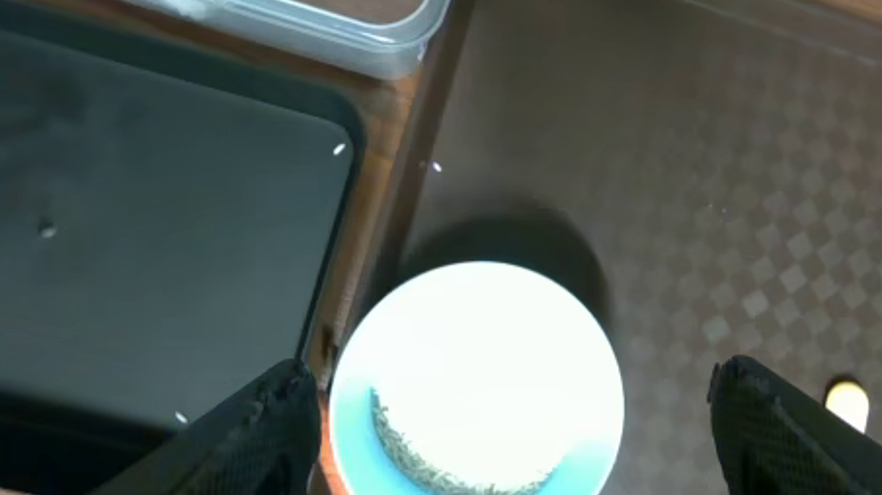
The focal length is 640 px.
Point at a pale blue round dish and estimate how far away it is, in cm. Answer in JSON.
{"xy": [424, 287], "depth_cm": 26.8}
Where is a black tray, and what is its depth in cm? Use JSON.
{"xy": [693, 145], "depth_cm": 33.3}
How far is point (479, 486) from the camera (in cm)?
28.5
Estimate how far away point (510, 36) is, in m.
0.33
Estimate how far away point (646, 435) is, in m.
0.31
